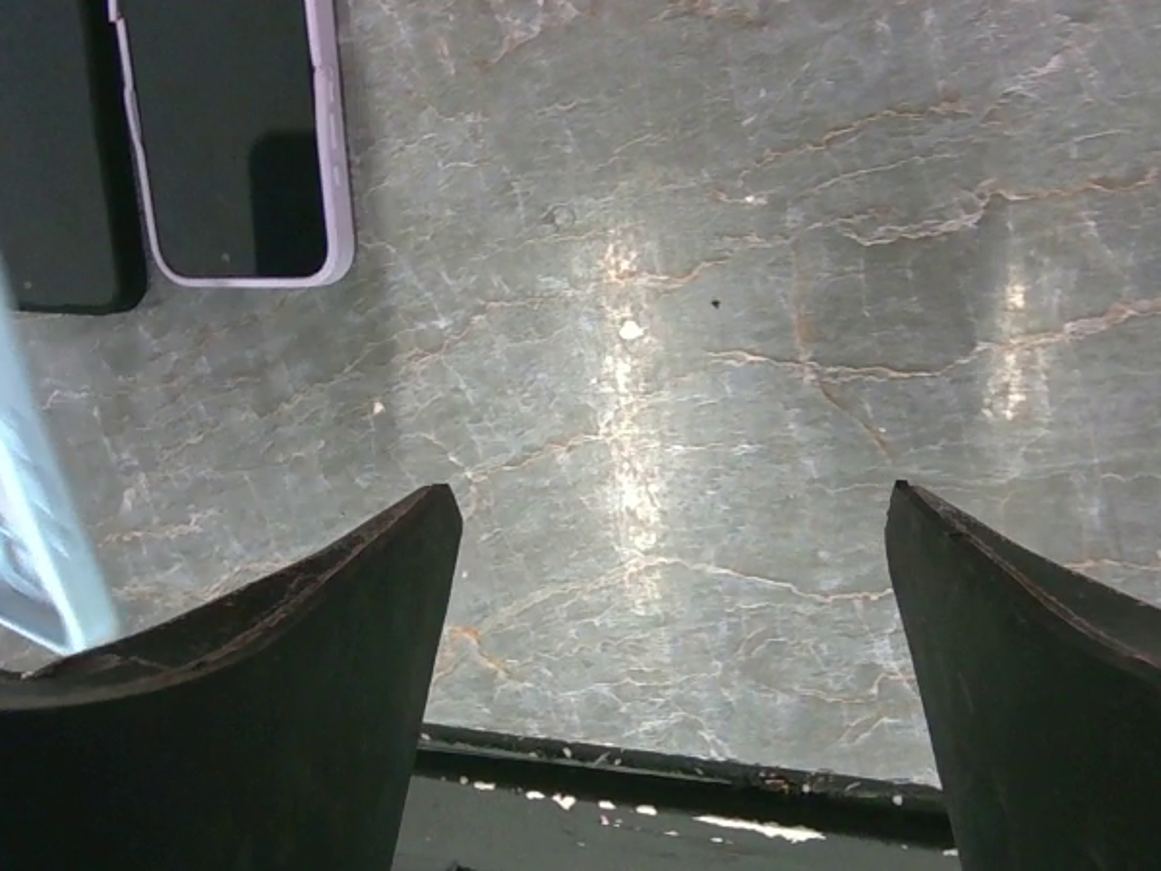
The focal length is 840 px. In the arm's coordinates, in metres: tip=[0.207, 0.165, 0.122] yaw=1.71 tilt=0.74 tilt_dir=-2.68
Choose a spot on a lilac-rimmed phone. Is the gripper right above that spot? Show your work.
Lilac-rimmed phone: at (221, 8)
Spot straight below the gripper: (774, 396)
Offset right in the picture ≈ -0.175 m
Offset up in the picture ≈ 0.121 m
Picture right, in the arm's axes = (cos(yaw), sin(yaw)) = (cos(1.71), sin(1.71)) = (-0.139, 0.990)
Picture up, in the arm's axes = (-sin(yaw), cos(yaw)) = (-0.990, -0.139)
Move = offset right * picture right + offset up * picture up = -0.175 * (-0.139, 0.990) + 0.121 * (-0.990, -0.139) = (-0.095, -0.190) m
New position = tip + move = (0.207, 0.165) + (-0.095, -0.190) = (0.112, -0.025) m
Distance to move = sqrt((-0.095)^2 + (-0.190)^2) = 0.212 m
Lined up (within 0.02 m)? 0.212 >= 0.02, so no
